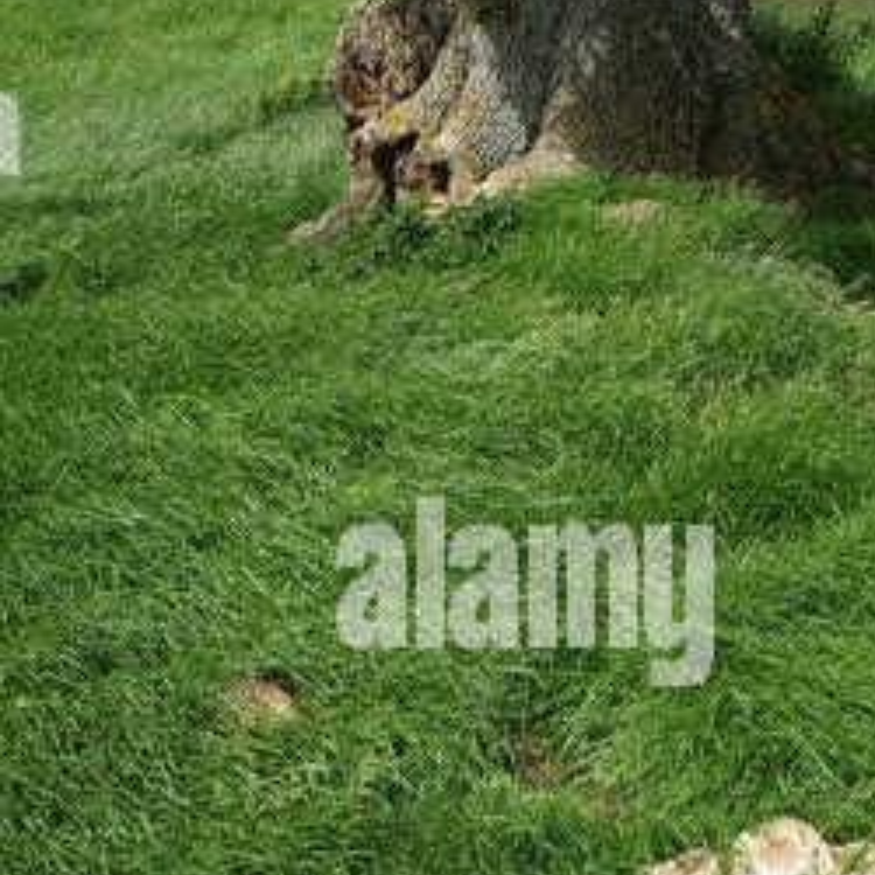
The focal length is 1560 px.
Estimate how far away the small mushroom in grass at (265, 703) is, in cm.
373.0
